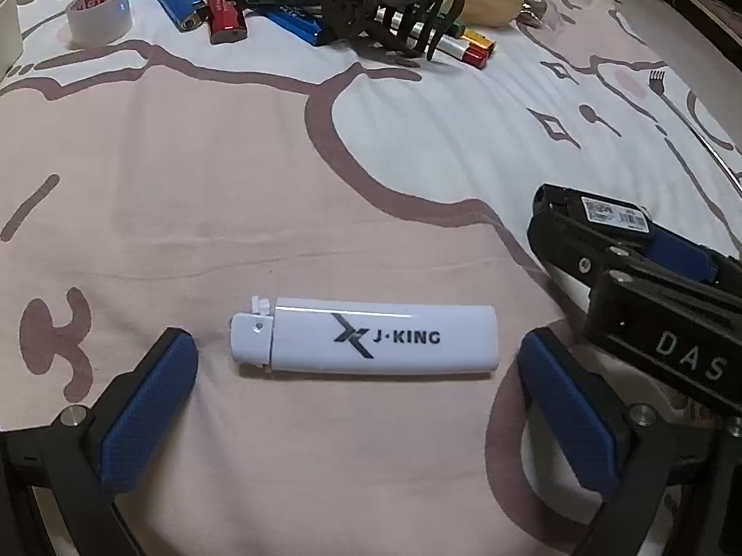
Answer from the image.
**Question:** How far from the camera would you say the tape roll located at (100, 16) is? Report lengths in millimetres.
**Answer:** The depth is 174 mm.

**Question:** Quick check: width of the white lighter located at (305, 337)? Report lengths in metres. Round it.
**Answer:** I'd say 0.02 m.

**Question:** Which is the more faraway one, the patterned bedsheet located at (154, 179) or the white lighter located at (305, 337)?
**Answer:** the patterned bedsheet

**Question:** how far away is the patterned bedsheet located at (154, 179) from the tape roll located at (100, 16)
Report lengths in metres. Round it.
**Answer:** Approximately 0.14 m.

